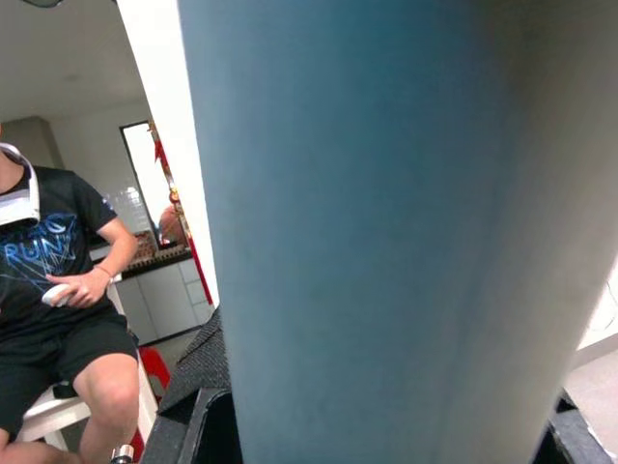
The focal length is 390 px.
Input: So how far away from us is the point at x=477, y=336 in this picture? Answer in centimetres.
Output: The camera is 5.7 centimetres from the point at x=477, y=336.
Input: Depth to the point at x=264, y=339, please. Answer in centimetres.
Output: 6.4 centimetres.
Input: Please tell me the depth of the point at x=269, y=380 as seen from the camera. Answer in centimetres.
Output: 6.6 centimetres or so.
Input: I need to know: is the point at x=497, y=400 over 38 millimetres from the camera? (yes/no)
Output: Yes
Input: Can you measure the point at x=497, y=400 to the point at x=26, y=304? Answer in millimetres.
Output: Just about 1217 millimetres.
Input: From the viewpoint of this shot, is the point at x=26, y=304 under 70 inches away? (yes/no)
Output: Yes
